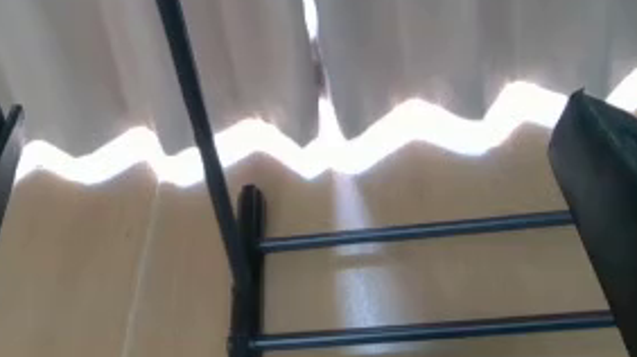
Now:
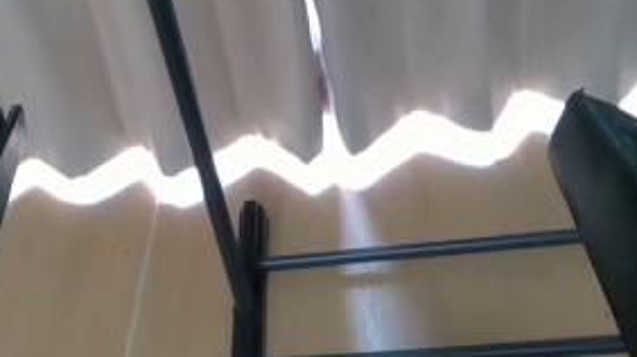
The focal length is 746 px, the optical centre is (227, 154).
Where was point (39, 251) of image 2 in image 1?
[44, 230]
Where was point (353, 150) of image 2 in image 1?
[348, 135]
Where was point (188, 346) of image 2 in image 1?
[188, 324]
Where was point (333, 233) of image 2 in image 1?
[328, 216]
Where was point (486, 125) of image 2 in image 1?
[479, 114]
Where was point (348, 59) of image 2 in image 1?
[344, 47]
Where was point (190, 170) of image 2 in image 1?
[192, 150]
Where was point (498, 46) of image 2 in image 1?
[490, 36]
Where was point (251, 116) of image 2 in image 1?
[251, 100]
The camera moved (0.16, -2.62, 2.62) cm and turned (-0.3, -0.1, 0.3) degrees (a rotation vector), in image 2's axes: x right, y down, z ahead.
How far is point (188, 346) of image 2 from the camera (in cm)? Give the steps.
Same point in image 1: (188, 324)
Lens distortion: small
Corrected for the turn = (188, 324) rotated by (0.3, 0.1, -0.3) degrees = (190, 320)
Parallax in y = 320 - 346 = -26 px
Pixels from centre = 320 - 154 = 166 px
Depth = (focal length * move down - pixels from centre * move ahead) / parallax = (746 * (-2.62) - 166 * 2.62) / (-26) = (-1954.52 - 434.92) / (-26) = -2389.44 / (-26) = 91.9 cm
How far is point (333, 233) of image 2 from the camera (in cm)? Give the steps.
Same point in image 1: (328, 216)
Lens distortion: small
Corrected for the turn = (328, 216) rotated by (0.3, 0.1, -0.3) degrees = (330, 212)
Parallax in y = 212 - 233 = -21 px
Pixels from centre = 212 - 154 = 58 px
Depth = (focal length * move down - pixels from centre * move ahead) / parallax = (746 * (-2.62) - 58 * 2.62) / (-21) = (-1954.52 - 151.96) / (-21) = -2106.48 / (-21) = 100.3 cm
